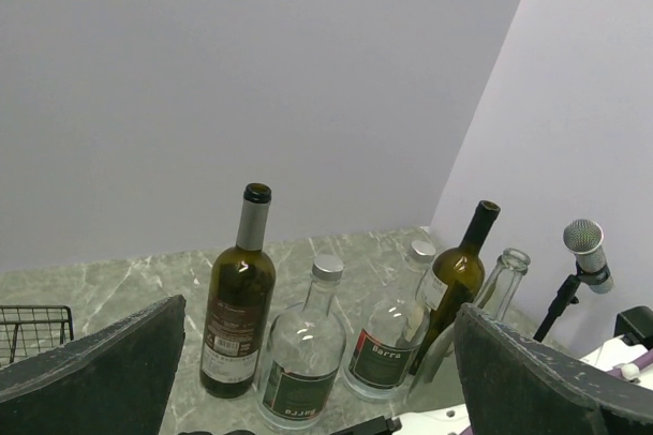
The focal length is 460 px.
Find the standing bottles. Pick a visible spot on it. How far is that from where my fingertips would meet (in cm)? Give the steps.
Where the fingertips would meet: pixel (318, 308), depth ≈ 14.9 cm
Standing bottles: pixel (237, 304), depth ≈ 51.9 cm
Forward = object depth - fingertip depth = 51.9 - 14.9 = 37.0 cm
Right of the fingertips ≈ -10.6 cm
Down from the fingertips ≈ 4.0 cm
Straight-line distance = √(forward² + right² + down²) = √(37.0² + (-10.6)² + 4.0²) = 38.7 cm
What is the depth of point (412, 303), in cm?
61.0
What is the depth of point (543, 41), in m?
0.899
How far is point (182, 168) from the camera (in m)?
0.759
